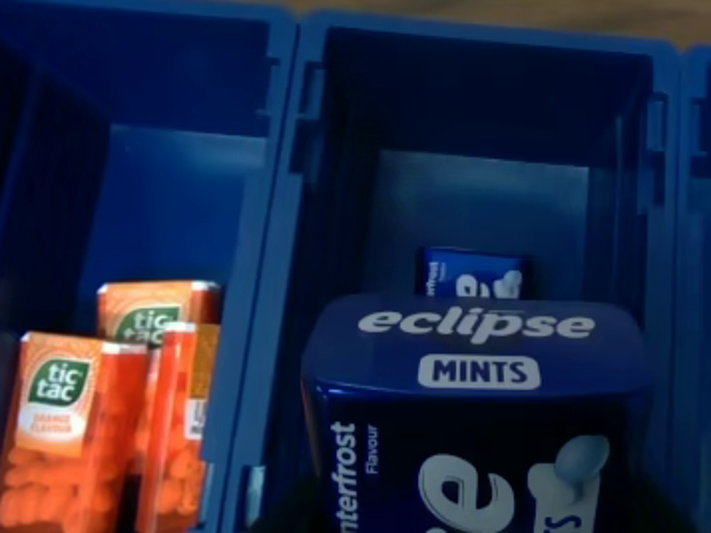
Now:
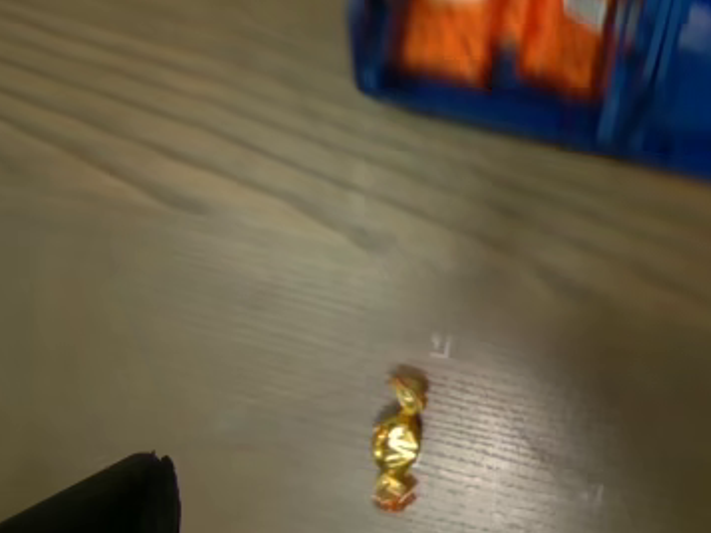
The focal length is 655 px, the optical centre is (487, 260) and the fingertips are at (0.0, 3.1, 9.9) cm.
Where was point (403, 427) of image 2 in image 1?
out of view
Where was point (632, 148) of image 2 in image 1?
out of view
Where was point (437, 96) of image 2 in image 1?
out of view
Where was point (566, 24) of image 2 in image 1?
[186, 449]
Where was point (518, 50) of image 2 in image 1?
[140, 491]
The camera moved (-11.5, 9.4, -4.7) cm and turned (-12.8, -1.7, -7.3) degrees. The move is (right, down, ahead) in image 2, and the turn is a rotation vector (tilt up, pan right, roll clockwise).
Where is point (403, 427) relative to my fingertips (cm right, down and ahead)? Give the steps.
Same point in image 1: out of view, so can't triangulate
Depth ~ 27.6 cm
Right of the camera = (x - centre x) * depth / focal length = (403 - 487) * 27.6 / 655 = -3.5 cm
Down from the camera = (y - centre y) * depth / focal length = (427 - 260) * 27.6 / 655 = 7.0 cm
From the fingertips = (right, down, depth) - fingertips = (-3.5, 7.0, 27.6) - (0.0, 3.1, 9.9) = (-3.5, 3.9, 17.7) cm
Between the fingers? no
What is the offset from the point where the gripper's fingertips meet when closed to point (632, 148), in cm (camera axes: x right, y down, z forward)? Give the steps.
Same point in image 1: out of view, so can't triangulate
Depth ~ 24.4 cm
Right of the camera = (x - centre x) * depth / focal length = (632 - 487) * 24.4 / 655 = 5.4 cm
Down from the camera = (y - centre y) * depth / focal length = (148 - 260) * 24.4 / 655 = -4.2 cm
From the fingertips = (right, down, depth) - fingertips = (5.4, -4.2, 24.4) - (0.0, 3.1, 9.9) = (5.4, -7.3, 14.5) cm
Between the fingers? no
